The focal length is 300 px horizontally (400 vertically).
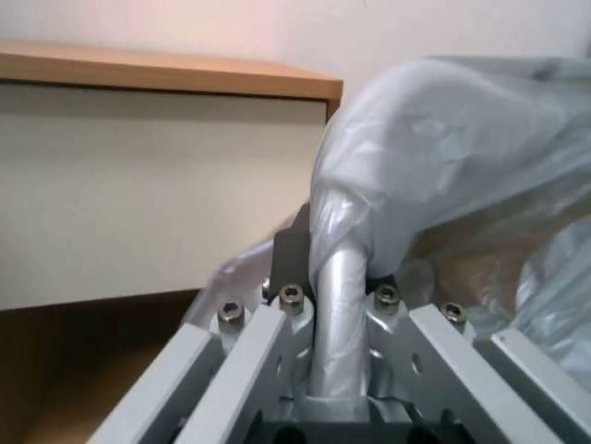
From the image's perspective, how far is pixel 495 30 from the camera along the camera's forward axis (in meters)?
0.61

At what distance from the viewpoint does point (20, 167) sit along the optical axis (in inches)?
8.07

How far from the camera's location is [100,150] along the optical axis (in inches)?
8.39

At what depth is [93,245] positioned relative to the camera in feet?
0.76

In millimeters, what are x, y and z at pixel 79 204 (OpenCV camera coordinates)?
(-162, -10, 221)

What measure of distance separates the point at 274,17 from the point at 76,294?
43.6cm

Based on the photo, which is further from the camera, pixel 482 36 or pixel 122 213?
pixel 482 36

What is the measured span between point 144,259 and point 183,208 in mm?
46

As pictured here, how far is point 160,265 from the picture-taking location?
0.25m

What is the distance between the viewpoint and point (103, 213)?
0.743 feet

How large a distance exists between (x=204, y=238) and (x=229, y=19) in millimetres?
364

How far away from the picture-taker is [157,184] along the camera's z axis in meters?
0.23

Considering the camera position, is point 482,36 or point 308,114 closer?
point 308,114

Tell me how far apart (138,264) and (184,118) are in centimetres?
9.9

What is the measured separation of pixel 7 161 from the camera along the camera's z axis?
0.664ft

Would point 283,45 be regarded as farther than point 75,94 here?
Yes

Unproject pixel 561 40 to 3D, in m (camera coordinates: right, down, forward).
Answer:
(0.587, -0.301, 0.652)
